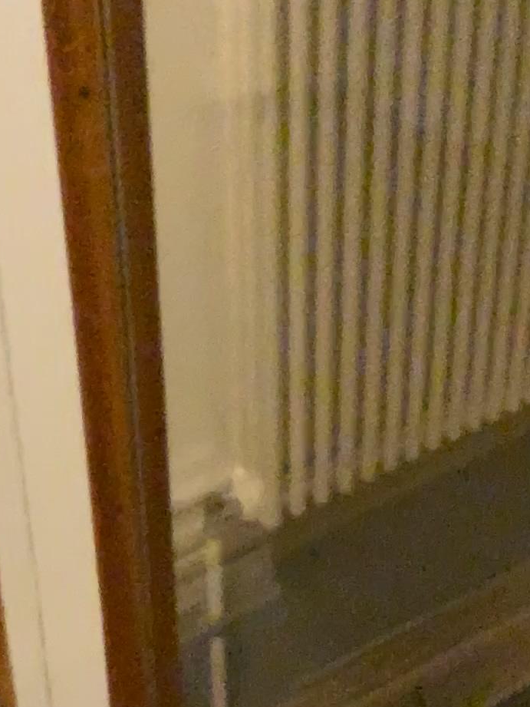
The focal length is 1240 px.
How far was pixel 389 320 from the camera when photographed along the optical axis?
176cm

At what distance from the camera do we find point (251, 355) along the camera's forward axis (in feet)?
5.34

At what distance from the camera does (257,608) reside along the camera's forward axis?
6.24 feet

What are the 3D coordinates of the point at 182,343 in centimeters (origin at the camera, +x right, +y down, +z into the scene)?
(-11, -1, 170)

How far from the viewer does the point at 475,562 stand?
89.1 inches

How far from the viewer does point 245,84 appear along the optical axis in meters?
1.48

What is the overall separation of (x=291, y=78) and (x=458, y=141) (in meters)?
0.33

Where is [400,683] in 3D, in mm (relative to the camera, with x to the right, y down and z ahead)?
(230, 558, 2075)

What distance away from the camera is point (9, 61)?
675 millimetres

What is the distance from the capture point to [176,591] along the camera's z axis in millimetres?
1802

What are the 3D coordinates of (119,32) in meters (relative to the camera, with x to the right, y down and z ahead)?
(-0.07, -0.16, 0.63)

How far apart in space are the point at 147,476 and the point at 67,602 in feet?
0.51

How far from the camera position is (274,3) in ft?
4.74

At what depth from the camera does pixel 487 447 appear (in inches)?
84.8
